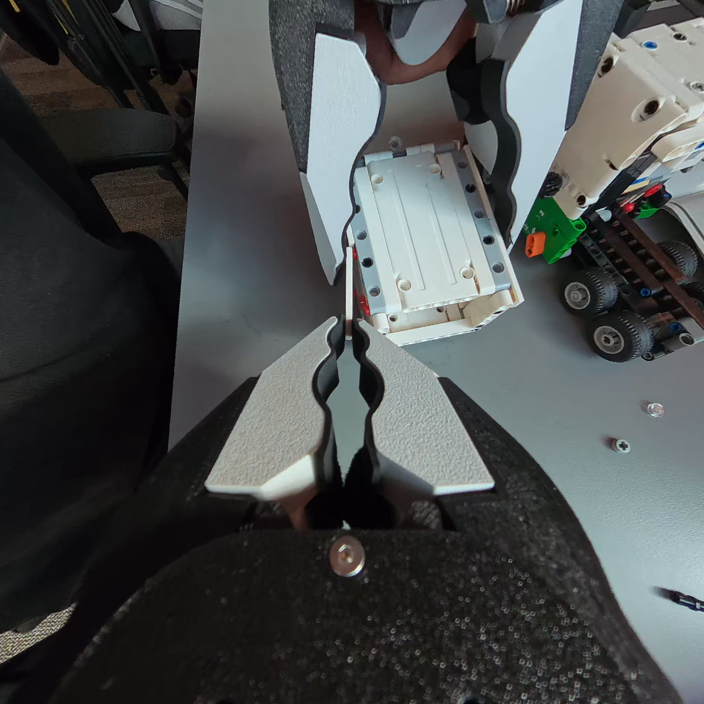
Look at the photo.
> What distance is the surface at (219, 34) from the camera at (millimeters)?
321
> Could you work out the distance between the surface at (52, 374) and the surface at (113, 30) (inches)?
22.1
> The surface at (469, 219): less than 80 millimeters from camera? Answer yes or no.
no
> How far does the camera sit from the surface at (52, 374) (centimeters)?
19.3
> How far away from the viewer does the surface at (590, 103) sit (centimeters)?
14.7
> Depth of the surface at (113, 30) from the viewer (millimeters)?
432
